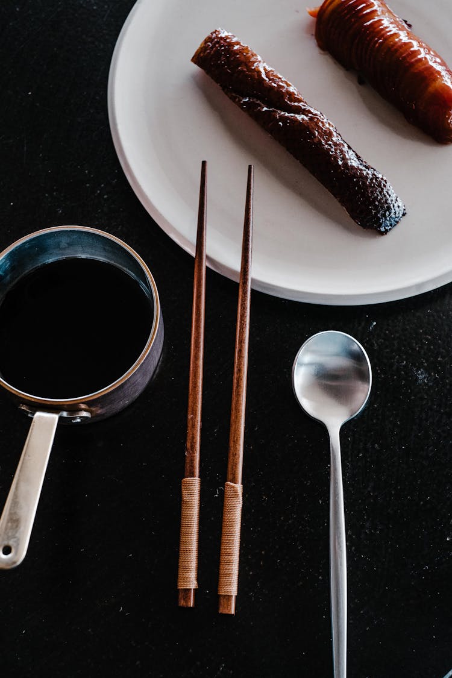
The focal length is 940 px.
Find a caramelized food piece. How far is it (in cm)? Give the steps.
Location: (299, 130)
Edge pixels: (206, 38), (395, 223)
Size in the image = sqrt((395 - 206)**2 + (223 - 38)**2) = 264 px
Physical size ~ 14.6 cm
Depth = focal length * physical size / size in the image = 940 * 14.6 / 264 = 52.0 cm
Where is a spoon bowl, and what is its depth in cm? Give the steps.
Location: (332, 378)
Edge pixels: (329, 331), (334, 425)
Size in the image = sqrt((334 - 329)**2 + (425 - 331)**2) = 94 px
Physical size ~ 4.9 cm
Depth = focal length * physical size / size in the image = 940 * 4.9 / 94 = 49.0 cm
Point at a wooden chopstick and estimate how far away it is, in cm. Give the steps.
Location: (238, 422)
Edge pixels: (225, 612), (252, 168)
Size in the image = sqrt((252 - 225)**2 + (612 - 168)**2) = 445 px
Physical size ~ 21.8 cm
Depth = focal length * physical size / size in the image = 940 * 21.8 / 445 = 46.0 cm
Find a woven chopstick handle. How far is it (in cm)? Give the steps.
Location: (188, 535)
Edge pixels: (187, 587), (191, 478)
Size in the image = sqrt((191 - 187)**2 + (587 - 478)**2) = 109 px
Physical size ~ 5.3 cm
Depth = focal length * physical size / size in the image = 940 * 5.3 / 109 = 45.7 cm
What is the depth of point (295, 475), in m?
0.480
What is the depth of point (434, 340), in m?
0.504
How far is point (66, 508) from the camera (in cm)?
47.3
